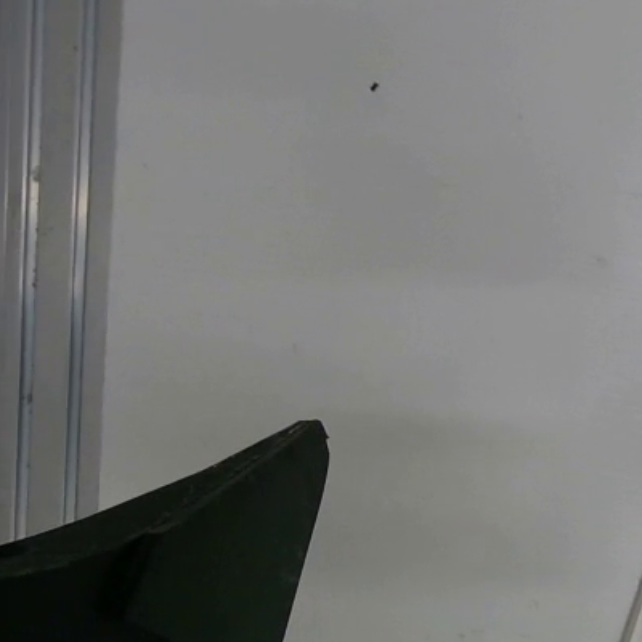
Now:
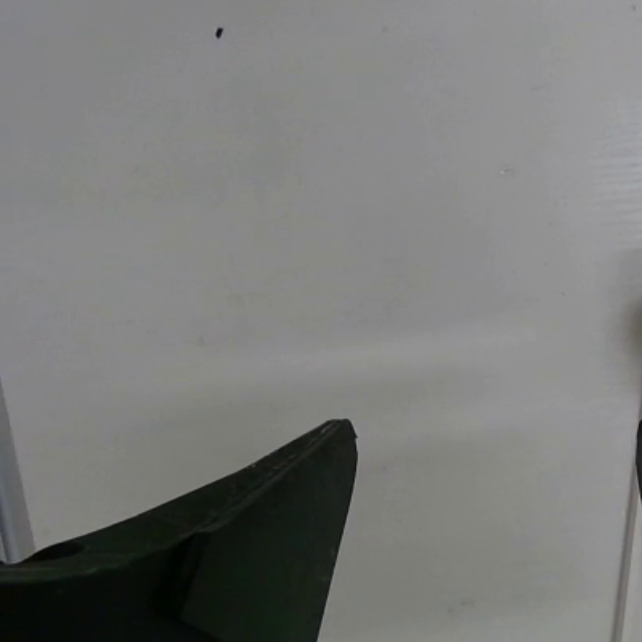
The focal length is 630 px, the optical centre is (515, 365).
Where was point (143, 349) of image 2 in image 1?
[240, 344]
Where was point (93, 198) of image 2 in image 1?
[228, 203]
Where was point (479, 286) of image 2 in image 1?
[552, 355]
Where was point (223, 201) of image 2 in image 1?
[343, 231]
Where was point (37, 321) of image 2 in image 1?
[151, 299]
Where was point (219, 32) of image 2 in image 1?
[374, 87]
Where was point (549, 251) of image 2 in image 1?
[621, 338]
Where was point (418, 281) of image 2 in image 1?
[499, 339]
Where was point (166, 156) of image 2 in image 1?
[301, 182]
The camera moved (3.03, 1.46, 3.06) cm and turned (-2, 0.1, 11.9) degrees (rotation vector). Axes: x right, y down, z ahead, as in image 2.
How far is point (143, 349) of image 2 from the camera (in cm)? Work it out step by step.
In image 1: (240, 344)
Lens distortion: small
Without the rotation = (240, 344) rotated by (2, -0.1, -11.9) degrees = (238, 379)
Parallax in x = 238 - 143 = 95 px
Pixels from centre = 238 - 515 = -277 px
Depth = (focal length · move right - pixels from centre · move ahead) / parallax = (630 · 3.03 - (-277) · 3.06) / 95 = (1908.9 - (-847.62)) / 95 = 2756.52 / 95 = 29.0 cm
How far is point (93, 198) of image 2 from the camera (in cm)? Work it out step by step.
In image 1: (228, 203)
Lens distortion: small
Without the rotation = (228, 203) rotated by (2, -0.1, -11.9) degrees = (195, 243)
Parallax in x = 195 - 93 = 102 px
Pixels from centre = 195 - 515 = -320 px
Depth = (focal length · move right - pixels from centre · move ahead) / parallax = (630 · 3.03 - (-320) · 3.06) / 102 = (1908.9 - (-979.2)) / 102 = 2888.1 / 102 = 28.3 cm
